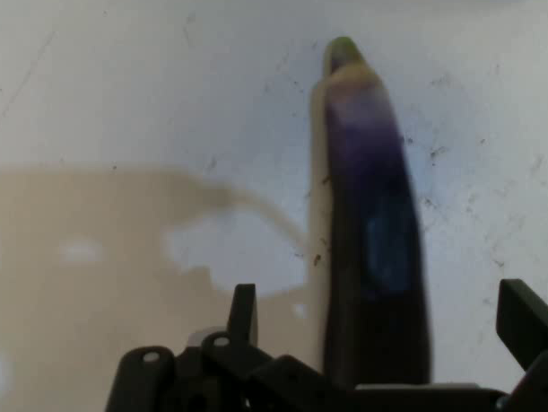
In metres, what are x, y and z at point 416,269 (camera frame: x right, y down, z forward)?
(0.063, 0.028, 0.241)

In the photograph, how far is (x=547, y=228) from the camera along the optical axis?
0.250 metres

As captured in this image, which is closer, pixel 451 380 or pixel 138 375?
pixel 138 375

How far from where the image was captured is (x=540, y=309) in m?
0.147

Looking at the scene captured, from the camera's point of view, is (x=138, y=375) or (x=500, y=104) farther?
(x=500, y=104)

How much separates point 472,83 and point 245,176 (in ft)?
0.361

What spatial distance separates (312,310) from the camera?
240mm

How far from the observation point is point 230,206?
23.5 cm

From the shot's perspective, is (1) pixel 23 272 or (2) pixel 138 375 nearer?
(2) pixel 138 375

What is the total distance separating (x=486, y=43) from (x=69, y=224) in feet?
0.653

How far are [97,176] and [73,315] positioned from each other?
0.195 feet

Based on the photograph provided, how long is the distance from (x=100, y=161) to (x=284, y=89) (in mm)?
85

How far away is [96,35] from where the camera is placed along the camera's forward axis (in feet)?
0.749

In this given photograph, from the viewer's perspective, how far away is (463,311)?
247mm

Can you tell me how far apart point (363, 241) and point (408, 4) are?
10.7 centimetres

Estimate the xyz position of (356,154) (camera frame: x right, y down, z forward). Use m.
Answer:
(0.036, -0.022, 0.235)

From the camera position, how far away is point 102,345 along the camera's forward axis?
232mm

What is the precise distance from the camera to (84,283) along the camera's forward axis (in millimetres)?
231

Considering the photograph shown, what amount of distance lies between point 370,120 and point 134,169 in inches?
4.09

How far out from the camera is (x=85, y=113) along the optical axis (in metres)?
0.229

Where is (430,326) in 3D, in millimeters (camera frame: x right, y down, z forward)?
(70, 54, 244)
